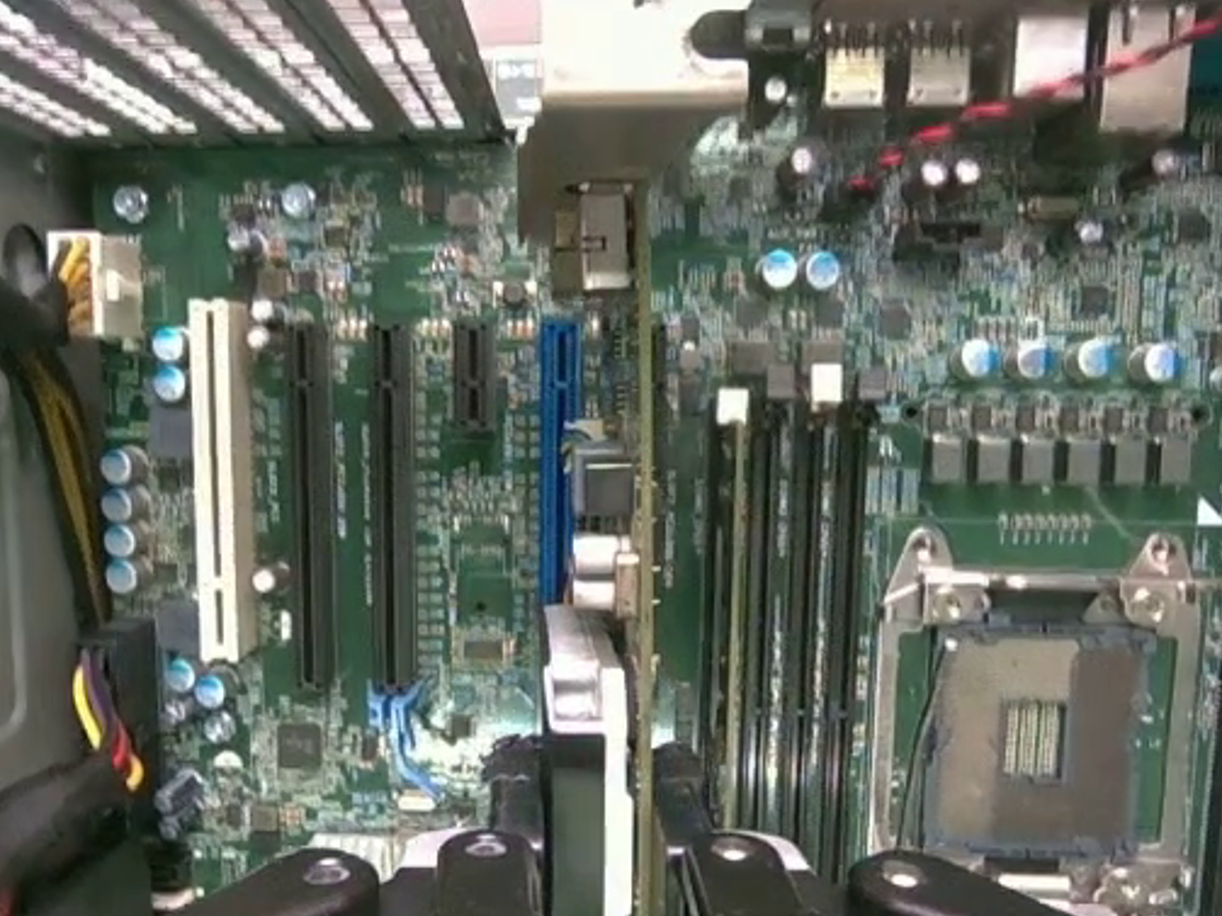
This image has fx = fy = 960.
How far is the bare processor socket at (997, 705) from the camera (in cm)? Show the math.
True size ≈ 7.8 cm
Edges: (870, 692), (1194, 727)
Size in pixels = √((1194 − 870)² + (727 − 692)²) = 326 px
Depth = focal length × true size / size in pixels = 960 × 7.8 / 326 = 23.0 cm
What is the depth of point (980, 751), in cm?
23.2
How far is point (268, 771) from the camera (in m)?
0.246
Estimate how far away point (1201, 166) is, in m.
0.216
